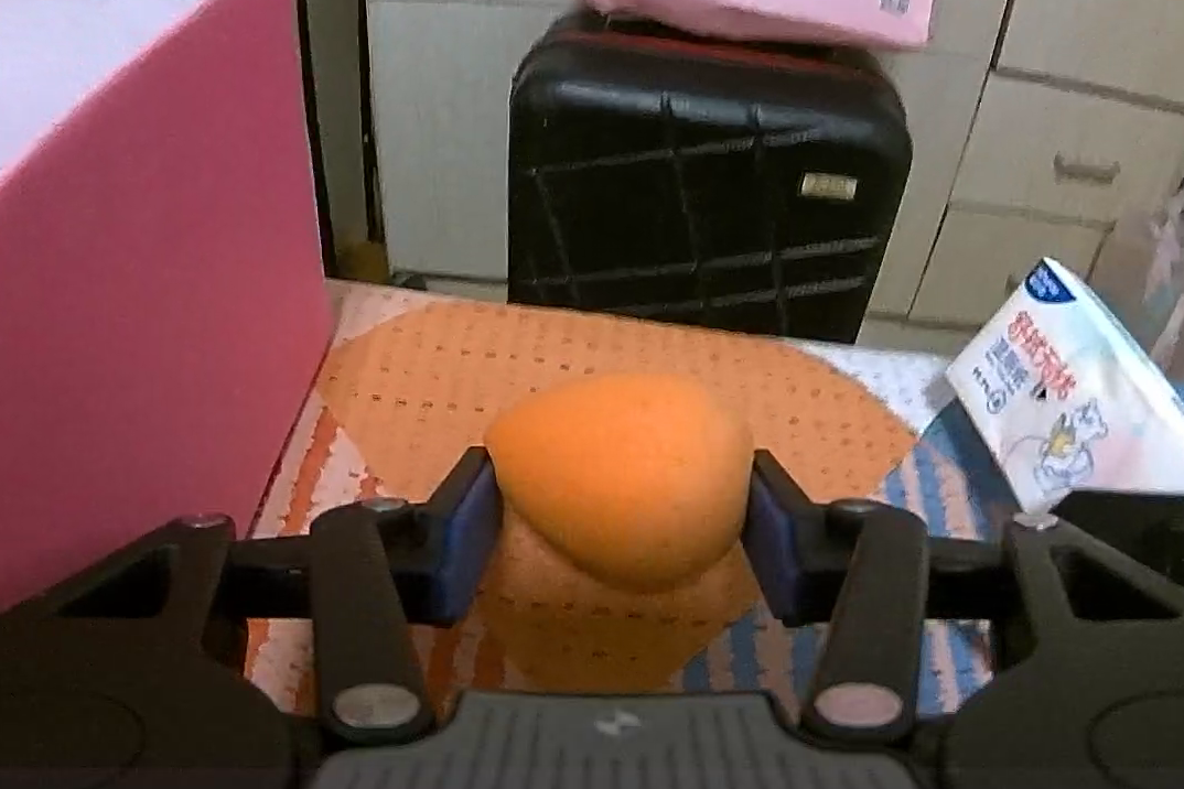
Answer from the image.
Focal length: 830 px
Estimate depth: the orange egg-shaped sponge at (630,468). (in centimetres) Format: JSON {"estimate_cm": 13.4}
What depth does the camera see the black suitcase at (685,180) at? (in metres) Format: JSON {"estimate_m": 0.692}
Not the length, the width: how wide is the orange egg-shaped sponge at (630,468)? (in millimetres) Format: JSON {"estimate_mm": 44}
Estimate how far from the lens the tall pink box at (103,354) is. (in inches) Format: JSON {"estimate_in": 4.1}
